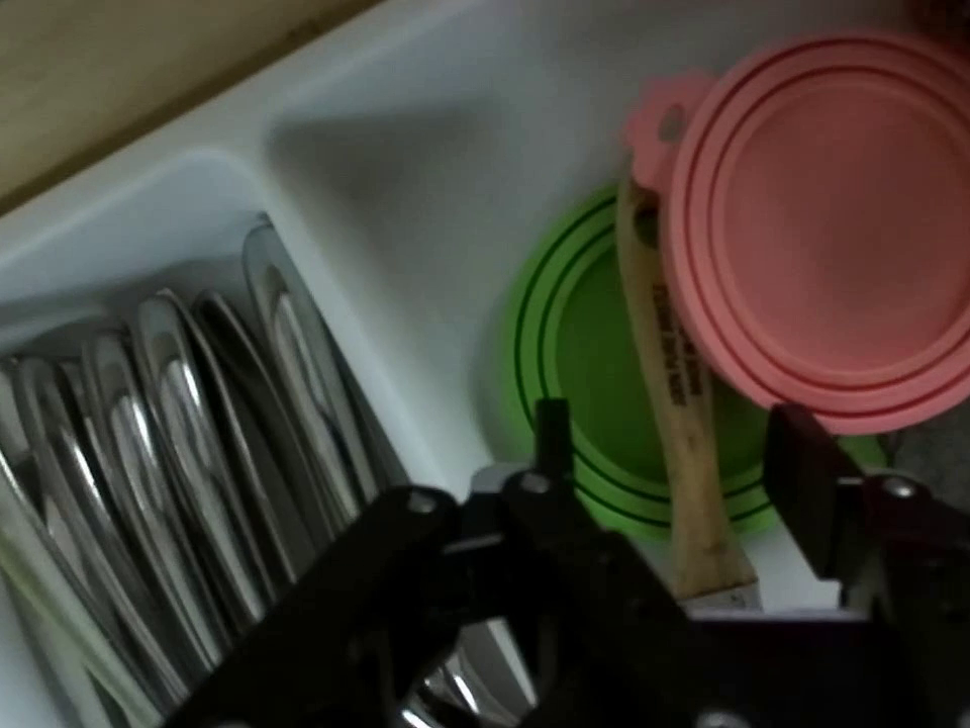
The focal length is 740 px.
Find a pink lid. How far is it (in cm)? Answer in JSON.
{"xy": [851, 183], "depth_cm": 16.5}
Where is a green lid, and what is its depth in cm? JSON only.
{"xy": [572, 355], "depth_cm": 18.4}
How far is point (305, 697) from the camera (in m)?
0.081
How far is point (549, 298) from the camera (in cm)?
18.5
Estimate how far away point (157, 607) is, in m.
0.174
